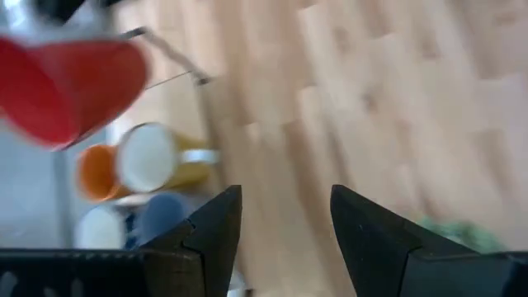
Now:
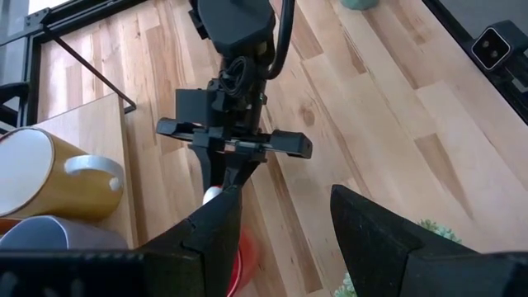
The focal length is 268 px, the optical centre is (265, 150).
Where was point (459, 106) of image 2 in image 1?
[527, 101]
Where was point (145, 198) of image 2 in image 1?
[224, 165]
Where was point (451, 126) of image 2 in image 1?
[512, 122]
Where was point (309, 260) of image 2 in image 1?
hidden
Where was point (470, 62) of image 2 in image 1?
out of view
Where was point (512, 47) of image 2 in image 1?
out of view
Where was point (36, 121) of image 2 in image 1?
hidden
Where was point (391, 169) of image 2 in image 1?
[443, 158]
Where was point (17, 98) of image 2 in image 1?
hidden
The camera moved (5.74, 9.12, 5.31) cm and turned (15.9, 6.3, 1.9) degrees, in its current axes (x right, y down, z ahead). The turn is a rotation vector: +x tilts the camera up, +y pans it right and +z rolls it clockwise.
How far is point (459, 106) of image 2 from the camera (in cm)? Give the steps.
Match in image 1: (527, 101)
Lens distortion: small
With the camera's turn undone = (527, 101) rotated by (-15.9, -6.3, -1.9) degrees = (471, 170)
Disparity in y = 170 − 106 = 64 px
Pixels from centre = 170 − 150 = 20 px
Depth = (focal length × move down − pixels from centre × move ahead) ÷ disparity = (268 × 9.12 − 20 × 5.31) ÷ 64 = (2444.16 − 106.2) ÷ 64 = 2337.96 ÷ 64 = 36.5 cm
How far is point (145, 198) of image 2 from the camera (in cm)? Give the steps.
Match in image 1: (224, 165)
Lens distortion: small
With the camera's turn undone = (224, 165) rotated by (-15.9, -6.3, -1.9) degrees = (192, 246)
Disparity in y = 246 − 198 = 48 px
Pixels from centre = 246 − 150 = 96 px
Depth = (focal length × move down − pixels from centre × move ahead) ÷ disparity = (268 × 9.12 − 96 × 5.31) ÷ 48 = (2444.16 − 509.76) ÷ 48 = 1934.4 ÷ 48 = 40.3 cm
